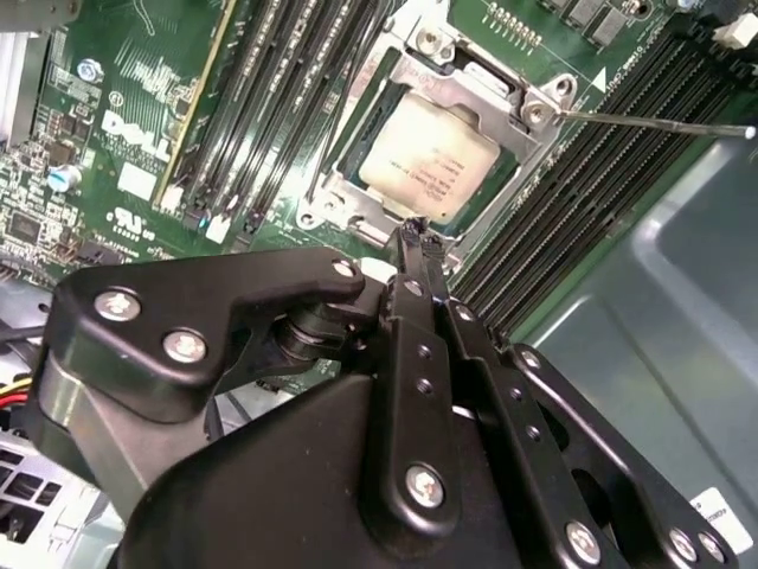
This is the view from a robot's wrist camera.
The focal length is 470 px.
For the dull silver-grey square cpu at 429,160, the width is 4.3 cm.
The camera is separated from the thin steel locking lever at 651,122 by 12.8 cm.
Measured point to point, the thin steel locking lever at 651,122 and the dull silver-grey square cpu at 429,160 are 7.3 cm apart.
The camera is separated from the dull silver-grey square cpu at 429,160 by 17.4 cm.
